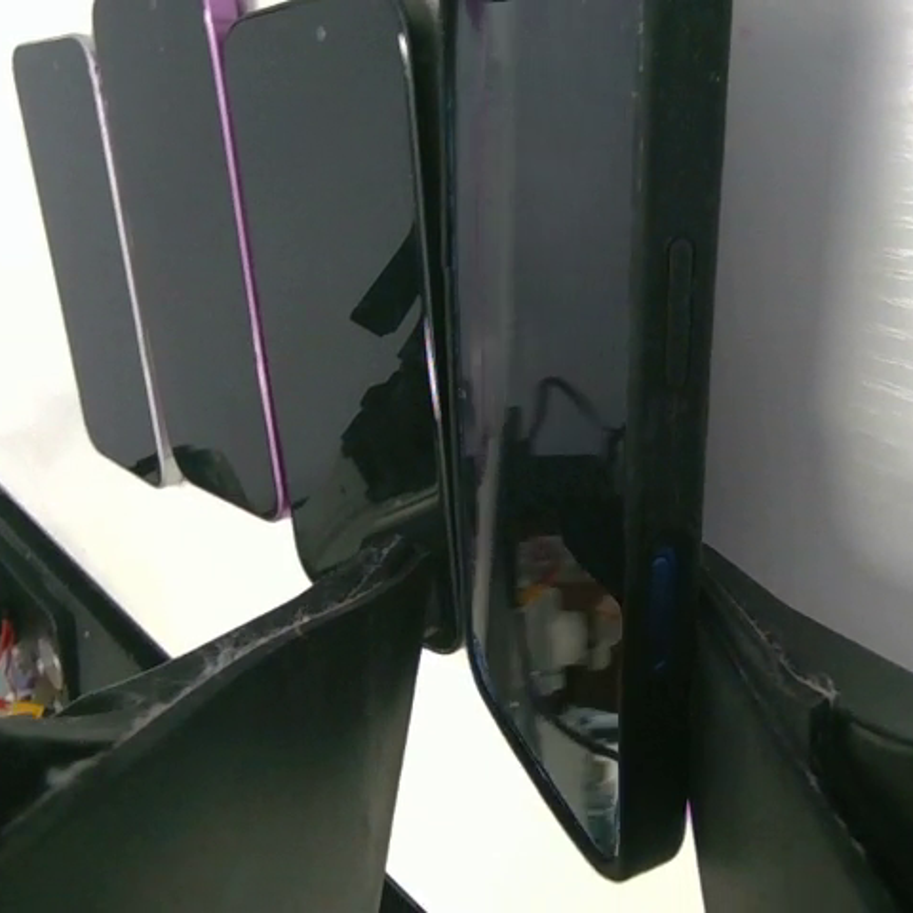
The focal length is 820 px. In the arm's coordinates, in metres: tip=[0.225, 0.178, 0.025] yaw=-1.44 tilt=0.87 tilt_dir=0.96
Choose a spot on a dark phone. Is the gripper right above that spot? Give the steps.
Dark phone: at (58, 80)
Spot straight below the gripper: (544, 553)
Error right in the picture: about -0.217 m
Error up in the picture: about 0.092 m
Picture right, in the arm's axes = (cos(yaw), sin(yaw)) = (cos(-1.44), sin(-1.44)) = (0.130, -0.991)
Picture up, in the arm's axes = (-sin(yaw), cos(yaw)) = (0.991, 0.130)
Move = error right * picture right + error up * picture up = -0.217 * (0.130, -0.991) + 0.092 * (0.991, 0.130) = (0.063, 0.227) m
New position = tip + move = (0.225, 0.178) + (0.063, 0.227) = (0.288, 0.405) m
Distance to move = sqrt(0.063^2 + 0.227^2) = 0.236 m
Lined up (within 0.02 m)? 0.236 >= 0.02, so no
